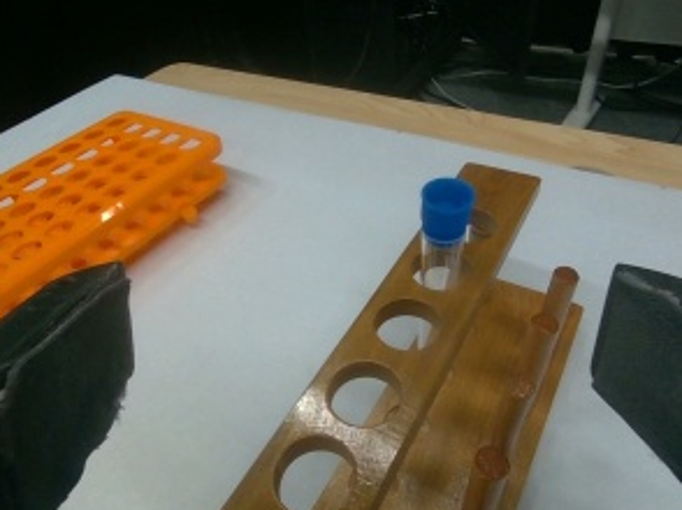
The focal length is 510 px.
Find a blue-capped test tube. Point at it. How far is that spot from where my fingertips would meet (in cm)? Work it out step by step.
Where the fingertips would meet: pixel (349, 286), depth ≈ 11.2 cm
Blue-capped test tube: pixel (448, 193), depth ≈ 16.2 cm
Forward = object depth - fingertip depth = 16.2 - 11.2 = 5.0 cm
Right of the fingertips ≈ 3.6 cm
Down from the fingertips ≈ -2.7 cm
Straight-line distance = √(forward² + right² + down²) = √(5.0² + 3.6² + (-2.7)²) = 6.7 cm
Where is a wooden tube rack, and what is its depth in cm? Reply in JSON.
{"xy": [434, 460], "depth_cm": 20.8}
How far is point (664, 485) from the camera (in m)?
0.202
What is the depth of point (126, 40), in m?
1.412
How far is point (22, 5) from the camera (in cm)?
112.9
